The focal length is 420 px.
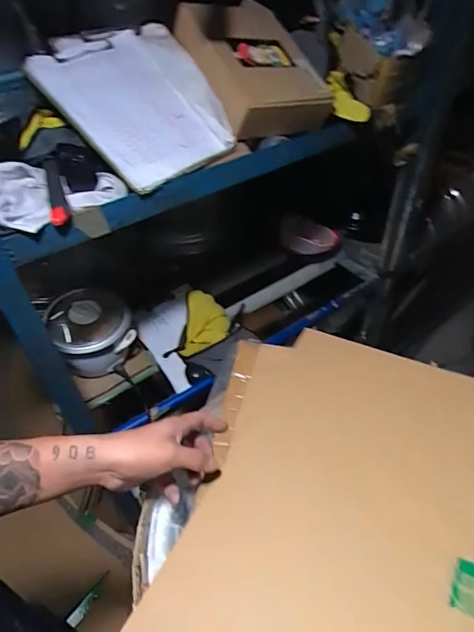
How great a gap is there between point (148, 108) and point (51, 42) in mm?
244

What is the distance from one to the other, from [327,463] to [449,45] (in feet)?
2.958

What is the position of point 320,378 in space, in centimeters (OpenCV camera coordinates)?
(11.9, 8.8, 59.5)

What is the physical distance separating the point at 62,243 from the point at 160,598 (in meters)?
0.492

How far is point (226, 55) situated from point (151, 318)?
0.733 meters

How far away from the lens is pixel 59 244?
625mm

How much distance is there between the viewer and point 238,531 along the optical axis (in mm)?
531

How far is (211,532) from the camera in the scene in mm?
534

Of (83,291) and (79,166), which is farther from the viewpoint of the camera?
(83,291)

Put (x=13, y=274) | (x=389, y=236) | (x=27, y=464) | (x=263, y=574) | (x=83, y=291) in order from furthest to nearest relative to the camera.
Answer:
1. (x=389, y=236)
2. (x=83, y=291)
3. (x=13, y=274)
4. (x=263, y=574)
5. (x=27, y=464)

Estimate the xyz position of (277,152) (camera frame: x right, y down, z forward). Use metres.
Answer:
(0.076, -0.307, 0.790)

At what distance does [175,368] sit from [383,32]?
3.089 ft

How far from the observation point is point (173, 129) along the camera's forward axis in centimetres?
74.4

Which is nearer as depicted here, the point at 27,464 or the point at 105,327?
the point at 27,464

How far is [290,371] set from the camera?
0.606 meters

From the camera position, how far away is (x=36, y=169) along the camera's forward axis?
2.172ft

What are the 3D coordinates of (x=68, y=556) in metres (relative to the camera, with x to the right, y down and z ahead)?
(-0.587, 0.841, 1.467)

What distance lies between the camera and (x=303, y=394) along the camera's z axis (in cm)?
58.9

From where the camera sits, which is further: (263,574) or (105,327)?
(105,327)

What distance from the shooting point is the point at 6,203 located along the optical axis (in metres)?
0.609

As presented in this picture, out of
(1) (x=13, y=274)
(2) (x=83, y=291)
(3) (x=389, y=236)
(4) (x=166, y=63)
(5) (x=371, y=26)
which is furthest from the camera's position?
(3) (x=389, y=236)

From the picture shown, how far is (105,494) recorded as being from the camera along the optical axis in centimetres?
159.9

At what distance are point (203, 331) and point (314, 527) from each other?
711 mm
